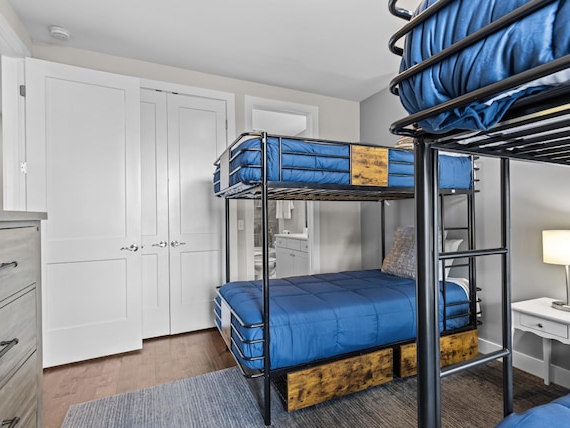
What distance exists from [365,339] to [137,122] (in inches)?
100

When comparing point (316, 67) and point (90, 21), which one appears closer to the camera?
point (90, 21)

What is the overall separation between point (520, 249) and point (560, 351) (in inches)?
27.6

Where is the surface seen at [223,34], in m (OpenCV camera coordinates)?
(-0.51, -1.48, 2.55)

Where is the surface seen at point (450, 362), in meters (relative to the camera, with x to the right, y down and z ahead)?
(1.18, 1.06, 2.25)

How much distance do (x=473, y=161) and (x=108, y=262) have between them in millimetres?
3163

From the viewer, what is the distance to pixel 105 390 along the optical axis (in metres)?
2.08

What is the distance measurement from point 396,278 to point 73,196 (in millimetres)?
2785

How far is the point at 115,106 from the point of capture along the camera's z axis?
105 inches

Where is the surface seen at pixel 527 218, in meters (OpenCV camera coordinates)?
(1.76, 0.03, 2.32)

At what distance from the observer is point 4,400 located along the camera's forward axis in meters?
0.94

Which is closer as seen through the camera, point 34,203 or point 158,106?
point 34,203

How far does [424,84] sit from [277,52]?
2623 millimetres

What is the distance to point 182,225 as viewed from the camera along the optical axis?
3.15 metres

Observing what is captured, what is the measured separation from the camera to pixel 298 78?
3.38 metres

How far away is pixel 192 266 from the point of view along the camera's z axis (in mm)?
3185

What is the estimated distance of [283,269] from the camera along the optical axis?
15.8 feet

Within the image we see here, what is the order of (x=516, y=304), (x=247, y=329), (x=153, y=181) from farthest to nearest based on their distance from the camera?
(x=153, y=181), (x=516, y=304), (x=247, y=329)

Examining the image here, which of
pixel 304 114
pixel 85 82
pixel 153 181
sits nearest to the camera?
pixel 85 82

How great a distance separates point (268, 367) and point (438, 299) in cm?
129

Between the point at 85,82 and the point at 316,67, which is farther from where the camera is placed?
the point at 316,67

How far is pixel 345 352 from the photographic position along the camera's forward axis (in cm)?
192

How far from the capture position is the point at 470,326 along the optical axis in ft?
7.85
